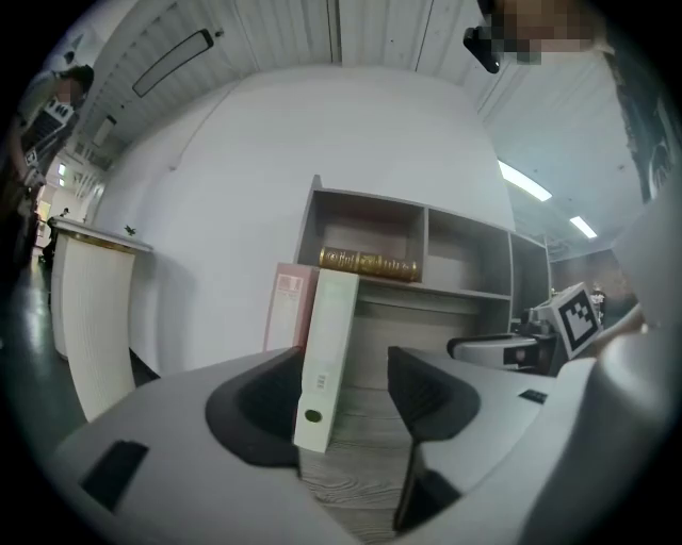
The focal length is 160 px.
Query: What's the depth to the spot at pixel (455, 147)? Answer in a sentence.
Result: Relative to the camera, the spot at pixel (455, 147) sits at a depth of 22.6 inches.
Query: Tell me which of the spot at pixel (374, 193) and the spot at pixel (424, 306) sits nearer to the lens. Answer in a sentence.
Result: Measured from the camera, the closer of the spot at pixel (374, 193) and the spot at pixel (424, 306) is the spot at pixel (424, 306).
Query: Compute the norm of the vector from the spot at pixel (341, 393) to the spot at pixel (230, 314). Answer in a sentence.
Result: Measured point to point, the spot at pixel (341, 393) and the spot at pixel (230, 314) are 18.0 inches apart.
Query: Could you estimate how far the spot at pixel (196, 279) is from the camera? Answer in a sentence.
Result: From where the picture was taken, the spot at pixel (196, 279) is about 20.6 inches away.
